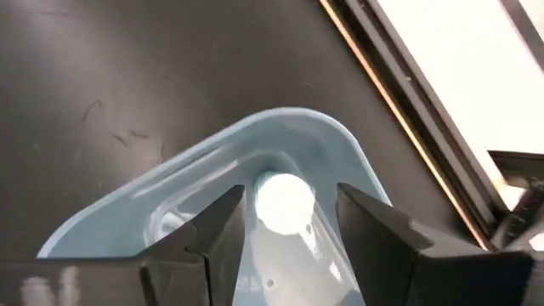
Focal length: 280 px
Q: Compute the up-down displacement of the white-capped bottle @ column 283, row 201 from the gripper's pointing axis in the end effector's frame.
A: Viewed through the wrist-mounted camera, the white-capped bottle @ column 283, row 201 is displaced vertically from the gripper's boresight by 0.5 in down.
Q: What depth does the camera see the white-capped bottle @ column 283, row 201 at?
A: The white-capped bottle @ column 283, row 201 sits 5.2 in from the camera.
